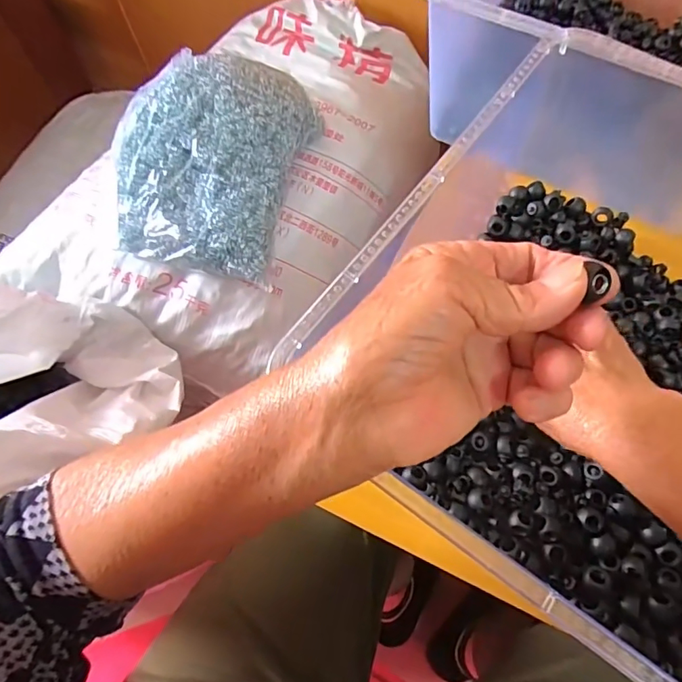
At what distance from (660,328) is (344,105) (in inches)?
17.01

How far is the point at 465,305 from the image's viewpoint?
0.17m

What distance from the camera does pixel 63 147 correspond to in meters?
0.88

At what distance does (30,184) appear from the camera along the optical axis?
0.84 m

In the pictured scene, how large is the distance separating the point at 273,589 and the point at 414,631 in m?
0.43

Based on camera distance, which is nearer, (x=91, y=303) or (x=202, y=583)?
(x=202, y=583)

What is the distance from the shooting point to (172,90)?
0.49 metres

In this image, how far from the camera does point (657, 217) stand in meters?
0.43

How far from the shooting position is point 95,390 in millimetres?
508

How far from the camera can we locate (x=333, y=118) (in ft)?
1.91

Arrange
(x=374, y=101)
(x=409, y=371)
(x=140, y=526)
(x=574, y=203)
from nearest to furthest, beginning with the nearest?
(x=409, y=371) → (x=140, y=526) → (x=574, y=203) → (x=374, y=101)

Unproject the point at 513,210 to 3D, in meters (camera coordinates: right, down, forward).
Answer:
(0.135, -0.102, 0.388)

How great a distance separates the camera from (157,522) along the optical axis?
204 millimetres

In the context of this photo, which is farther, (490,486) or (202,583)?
(202,583)

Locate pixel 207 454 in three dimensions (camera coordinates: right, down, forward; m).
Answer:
(-0.052, 0.045, 0.194)

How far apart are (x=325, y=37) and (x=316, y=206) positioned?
0.27 metres

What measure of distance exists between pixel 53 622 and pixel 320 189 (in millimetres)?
444

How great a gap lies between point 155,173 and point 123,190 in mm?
36

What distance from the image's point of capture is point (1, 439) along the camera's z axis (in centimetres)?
34.0

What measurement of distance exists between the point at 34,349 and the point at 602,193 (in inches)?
21.85

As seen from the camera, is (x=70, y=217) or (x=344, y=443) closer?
(x=344, y=443)

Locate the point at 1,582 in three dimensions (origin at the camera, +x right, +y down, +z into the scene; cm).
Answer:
(-14.8, 10.5, 21.5)

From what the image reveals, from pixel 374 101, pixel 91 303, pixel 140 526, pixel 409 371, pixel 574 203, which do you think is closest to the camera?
pixel 409 371
